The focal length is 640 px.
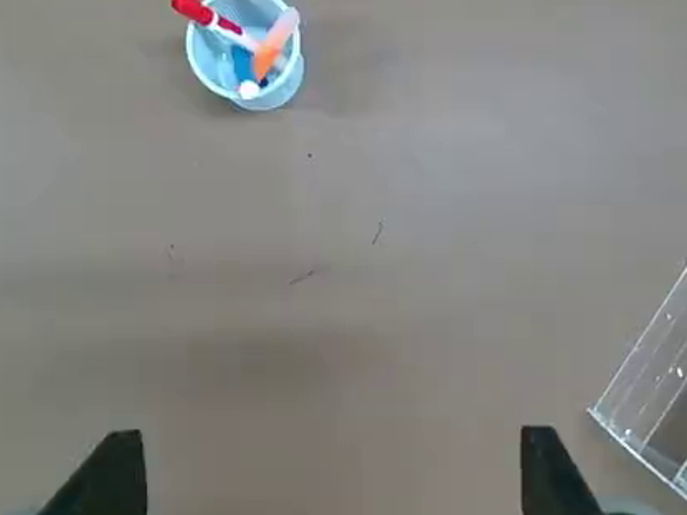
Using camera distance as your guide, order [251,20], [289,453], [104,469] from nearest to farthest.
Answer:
1. [104,469]
2. [251,20]
3. [289,453]

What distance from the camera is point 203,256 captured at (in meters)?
0.615

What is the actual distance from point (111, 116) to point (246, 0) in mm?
185

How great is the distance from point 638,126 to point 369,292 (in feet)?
0.987

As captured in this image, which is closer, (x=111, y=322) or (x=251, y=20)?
(x=251, y=20)

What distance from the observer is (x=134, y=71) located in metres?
0.601

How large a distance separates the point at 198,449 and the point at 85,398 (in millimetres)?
119

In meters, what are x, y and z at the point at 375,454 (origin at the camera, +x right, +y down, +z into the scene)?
(0.031, 0.188, 0.626)

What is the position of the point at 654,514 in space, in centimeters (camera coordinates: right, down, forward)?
(30.1, 24.8, 62.1)

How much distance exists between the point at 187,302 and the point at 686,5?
0.552m

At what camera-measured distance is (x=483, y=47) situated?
58.5cm

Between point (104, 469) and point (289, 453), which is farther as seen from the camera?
point (289, 453)

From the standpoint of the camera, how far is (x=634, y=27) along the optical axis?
57.7 cm

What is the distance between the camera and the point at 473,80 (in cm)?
58.8

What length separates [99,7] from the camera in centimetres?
59.6

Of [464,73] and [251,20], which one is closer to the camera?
[251,20]

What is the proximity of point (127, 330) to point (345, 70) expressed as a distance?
0.323m

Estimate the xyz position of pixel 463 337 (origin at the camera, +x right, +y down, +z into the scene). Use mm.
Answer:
(114, 76, 612)

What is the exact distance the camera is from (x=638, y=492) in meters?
0.619

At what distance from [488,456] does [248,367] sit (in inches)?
9.63

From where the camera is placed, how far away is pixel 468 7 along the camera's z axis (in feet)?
1.909

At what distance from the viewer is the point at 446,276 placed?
0.607 m

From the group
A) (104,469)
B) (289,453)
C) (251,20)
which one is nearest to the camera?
(104,469)
